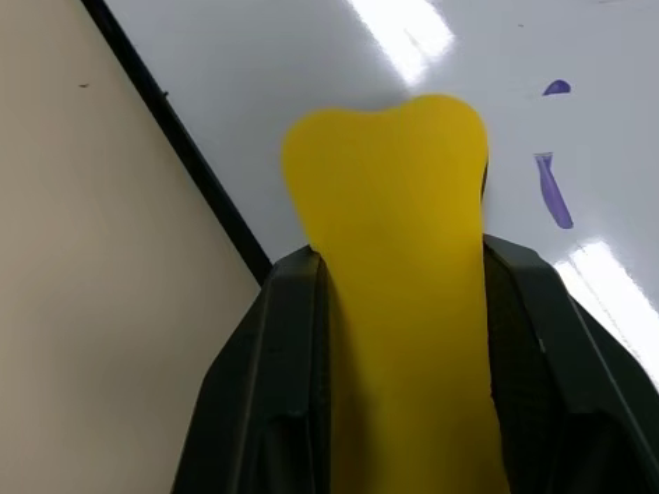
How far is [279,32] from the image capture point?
12.0cm

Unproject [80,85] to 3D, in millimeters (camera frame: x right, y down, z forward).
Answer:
(-55, -36, 121)

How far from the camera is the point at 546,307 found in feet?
0.238

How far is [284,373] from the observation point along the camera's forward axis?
67mm

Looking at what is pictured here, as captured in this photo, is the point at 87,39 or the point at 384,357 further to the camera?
the point at 87,39

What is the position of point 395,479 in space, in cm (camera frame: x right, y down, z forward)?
(1.0, 3.6, 8.7)

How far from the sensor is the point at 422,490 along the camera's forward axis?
0.283ft

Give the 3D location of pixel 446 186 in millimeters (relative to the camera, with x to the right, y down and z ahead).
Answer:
(19, -10, 90)

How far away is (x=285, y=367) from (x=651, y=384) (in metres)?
0.043

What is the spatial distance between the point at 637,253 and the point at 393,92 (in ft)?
0.202

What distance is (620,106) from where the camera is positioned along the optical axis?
11.3cm

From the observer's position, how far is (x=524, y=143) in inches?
4.56

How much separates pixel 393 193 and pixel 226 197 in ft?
0.144

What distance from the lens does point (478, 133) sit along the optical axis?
0.090m

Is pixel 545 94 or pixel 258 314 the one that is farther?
pixel 545 94

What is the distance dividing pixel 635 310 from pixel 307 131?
0.078m

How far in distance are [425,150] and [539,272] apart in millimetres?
27

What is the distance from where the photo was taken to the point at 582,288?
114 millimetres

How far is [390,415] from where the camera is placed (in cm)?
8.7

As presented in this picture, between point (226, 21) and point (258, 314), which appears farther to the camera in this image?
point (226, 21)

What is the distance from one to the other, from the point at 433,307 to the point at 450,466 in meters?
0.024
